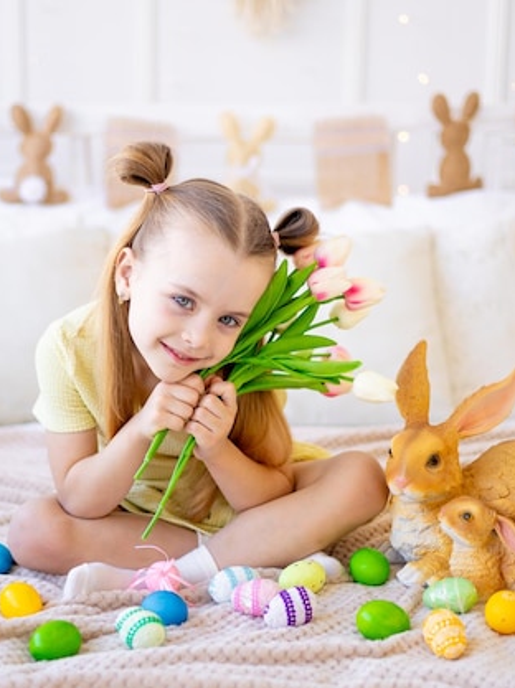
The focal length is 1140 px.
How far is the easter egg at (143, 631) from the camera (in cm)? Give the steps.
Endpoints: (115, 629), (165, 629)
Actual size: about 4.9 cm
Size in pixels = 165 - 115 = 50 px
Distance = focal length * actual size / size in pixels = 1140 * 4.9 / 50 = 111.7 cm
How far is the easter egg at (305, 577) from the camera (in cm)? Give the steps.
Endpoints: (278, 576), (326, 575)
Actual size: about 5.4 cm
Size in pixels = sqrt((326 - 278)^2 + (576 - 575)^2) = 48 px
Distance = focal length * actual size / size in pixels = 1140 * 5.4 / 48 = 128.2 cm
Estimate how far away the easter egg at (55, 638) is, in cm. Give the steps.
Endpoints: (28, 640), (82, 640)
Actual size: about 5.2 cm
Size in pixels = 82 - 28 = 54 px
Distance = focal length * actual size / size in pixels = 1140 * 5.2 / 54 = 109.8 cm
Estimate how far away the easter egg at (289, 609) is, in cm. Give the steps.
Endpoints: (266, 607), (315, 606)
Actual size: about 5.0 cm
Size in pixels = sqrt((315 - 266)^2 + (607 - 606)^2) = 49 px
Distance = focal length * actual size / size in pixels = 1140 * 5.0 / 49 = 116.3 cm
